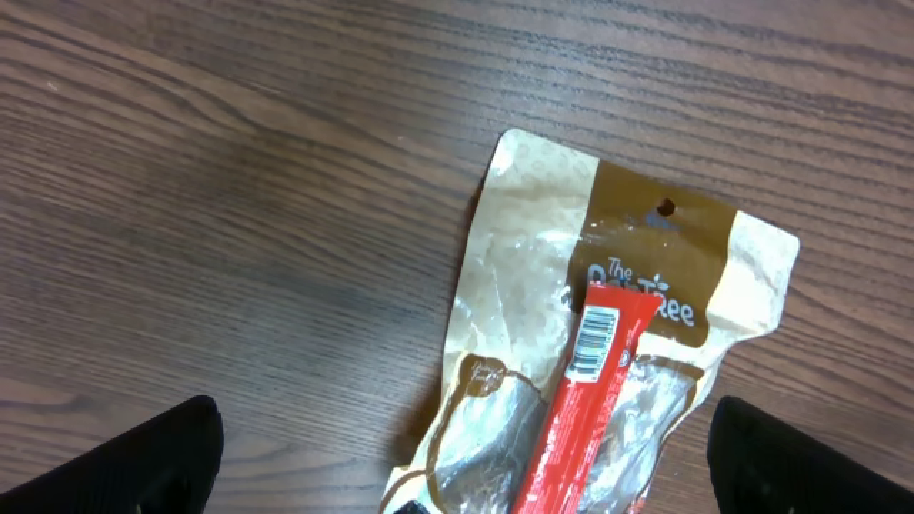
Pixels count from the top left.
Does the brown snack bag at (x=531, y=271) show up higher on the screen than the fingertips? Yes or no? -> yes
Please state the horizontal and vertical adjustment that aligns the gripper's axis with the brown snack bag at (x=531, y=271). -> right: 3.2 centimeters; down: 2.2 centimeters
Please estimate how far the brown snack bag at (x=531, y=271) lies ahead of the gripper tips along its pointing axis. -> 10.9 centimeters
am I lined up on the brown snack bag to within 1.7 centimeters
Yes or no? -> no
